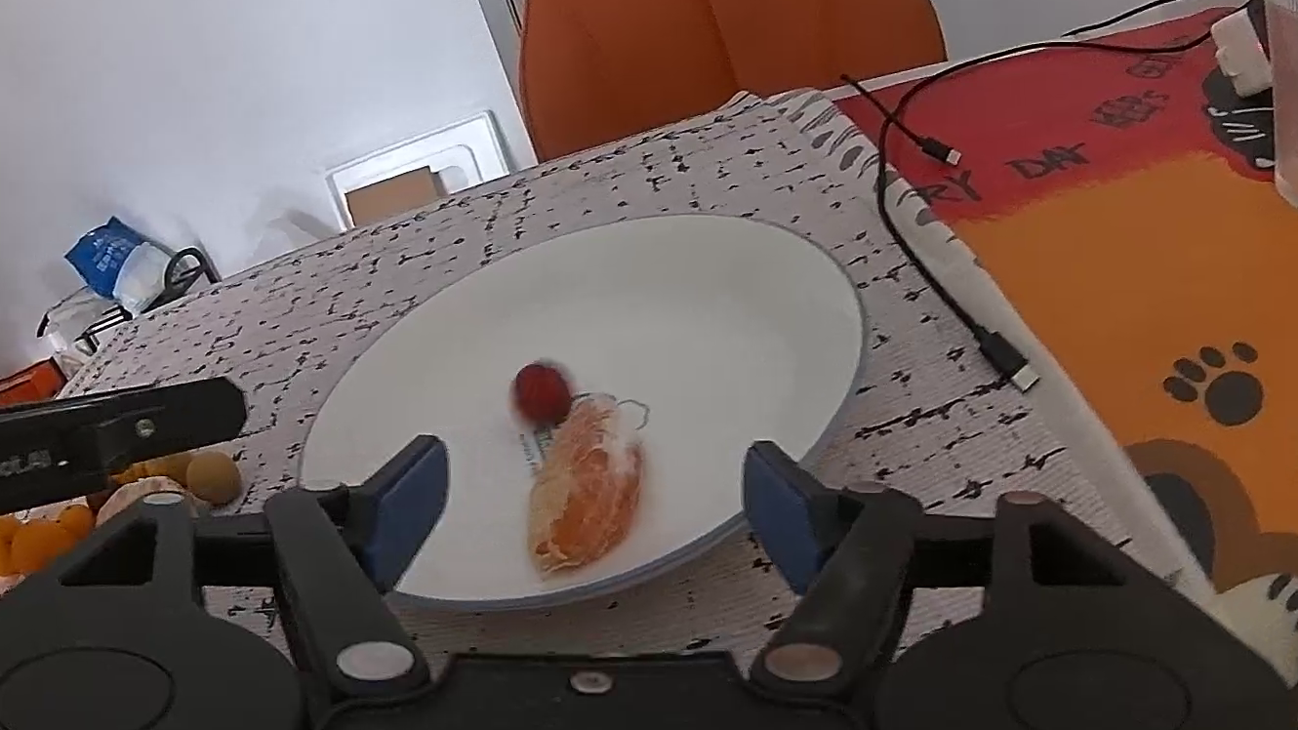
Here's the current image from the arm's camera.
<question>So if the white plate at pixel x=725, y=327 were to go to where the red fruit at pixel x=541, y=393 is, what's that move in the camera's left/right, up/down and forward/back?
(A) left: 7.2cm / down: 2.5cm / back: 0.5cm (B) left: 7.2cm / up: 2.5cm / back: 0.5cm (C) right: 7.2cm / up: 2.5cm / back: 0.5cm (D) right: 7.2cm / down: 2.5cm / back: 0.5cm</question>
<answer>(A)</answer>
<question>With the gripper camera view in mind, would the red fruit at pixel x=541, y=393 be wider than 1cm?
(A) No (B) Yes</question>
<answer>(B)</answer>
